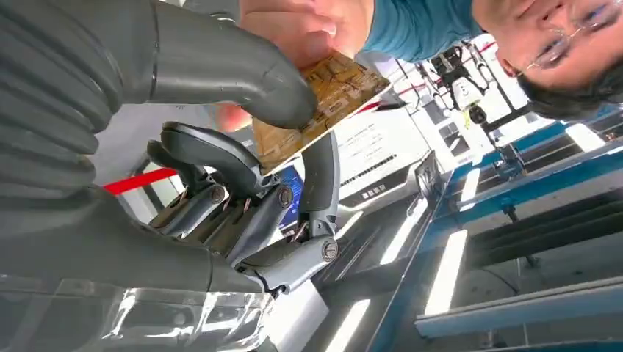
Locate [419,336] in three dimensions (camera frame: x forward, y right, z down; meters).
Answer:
(2.459, 0.835, 1.231)

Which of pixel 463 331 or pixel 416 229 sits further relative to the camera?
pixel 416 229

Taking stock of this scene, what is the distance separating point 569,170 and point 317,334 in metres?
3.139

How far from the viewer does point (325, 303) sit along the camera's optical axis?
12.605ft

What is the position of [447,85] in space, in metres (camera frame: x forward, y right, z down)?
(3.798, 1.631, -1.123)

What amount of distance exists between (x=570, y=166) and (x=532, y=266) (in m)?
1.139

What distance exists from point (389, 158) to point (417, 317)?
372.6cm

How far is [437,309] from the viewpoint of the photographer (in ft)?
8.046

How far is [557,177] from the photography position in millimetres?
3279

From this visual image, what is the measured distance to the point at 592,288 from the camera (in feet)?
5.768

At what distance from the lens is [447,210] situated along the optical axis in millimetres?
4106

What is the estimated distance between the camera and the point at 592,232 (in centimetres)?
253.4

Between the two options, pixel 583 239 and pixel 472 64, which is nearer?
pixel 583 239

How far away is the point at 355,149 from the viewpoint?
595.6 cm

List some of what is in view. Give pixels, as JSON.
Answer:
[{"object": "yellow patterned card", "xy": [339, 97]}]

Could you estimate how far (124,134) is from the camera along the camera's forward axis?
8.726 ft

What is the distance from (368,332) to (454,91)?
275.9 cm

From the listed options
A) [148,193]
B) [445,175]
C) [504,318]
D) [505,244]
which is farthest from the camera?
[445,175]
